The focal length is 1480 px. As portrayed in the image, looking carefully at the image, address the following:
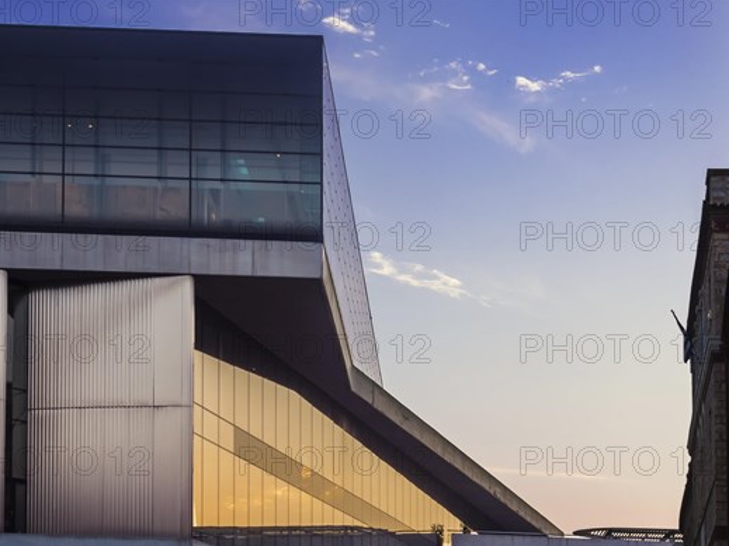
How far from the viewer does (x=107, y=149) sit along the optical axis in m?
34.5

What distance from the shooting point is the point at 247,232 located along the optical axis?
3468cm

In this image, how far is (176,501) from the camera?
110 ft

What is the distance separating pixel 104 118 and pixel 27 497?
8.92 m

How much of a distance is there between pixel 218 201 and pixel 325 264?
296 centimetres

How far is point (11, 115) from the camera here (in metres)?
34.4

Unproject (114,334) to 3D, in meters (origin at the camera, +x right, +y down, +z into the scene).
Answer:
(-5.73, 1.42, 34.04)

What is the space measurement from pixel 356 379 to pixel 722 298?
17.2m

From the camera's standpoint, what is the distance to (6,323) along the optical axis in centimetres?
3350

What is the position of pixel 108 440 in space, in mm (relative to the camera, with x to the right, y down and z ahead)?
(-5769, 3772, 33509)

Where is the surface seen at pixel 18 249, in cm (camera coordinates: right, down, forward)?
(-780, -54, 3357)

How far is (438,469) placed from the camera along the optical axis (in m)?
52.2

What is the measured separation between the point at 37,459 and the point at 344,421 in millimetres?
15696

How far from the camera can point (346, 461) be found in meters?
47.5

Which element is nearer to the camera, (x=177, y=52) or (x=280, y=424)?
(x=177, y=52)

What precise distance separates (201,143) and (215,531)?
10813 mm

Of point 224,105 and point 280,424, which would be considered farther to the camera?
point 280,424

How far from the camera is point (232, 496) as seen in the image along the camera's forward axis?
132 ft

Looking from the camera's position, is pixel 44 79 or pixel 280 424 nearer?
pixel 44 79

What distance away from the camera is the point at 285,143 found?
116 feet

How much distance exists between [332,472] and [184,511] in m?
13.5
